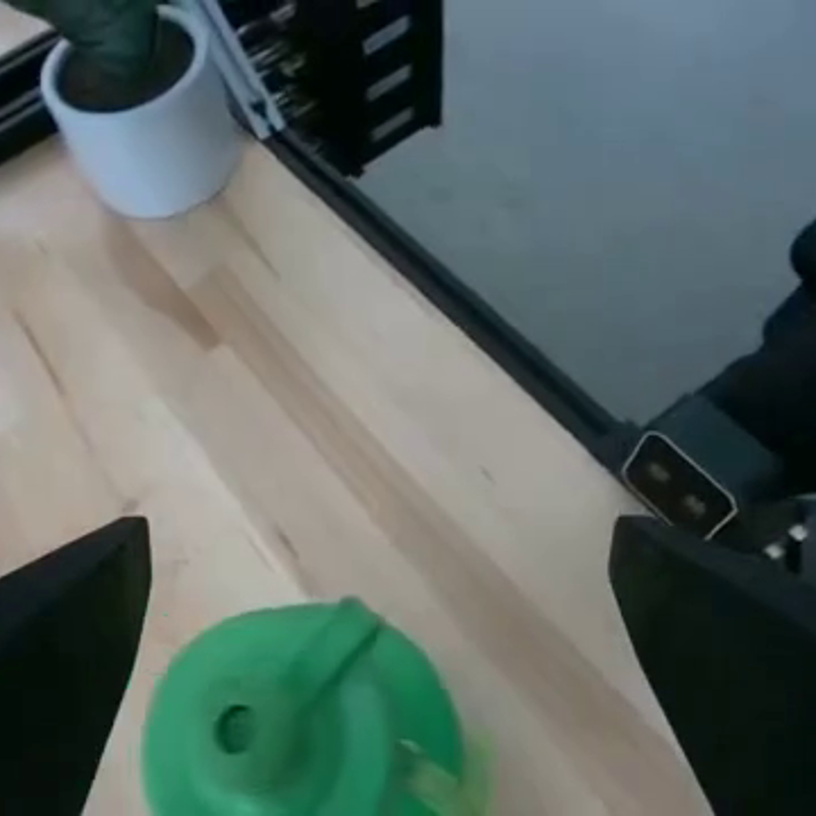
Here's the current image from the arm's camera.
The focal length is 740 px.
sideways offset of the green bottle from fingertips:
left 1.2 cm
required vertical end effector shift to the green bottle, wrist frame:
down 3.1 cm
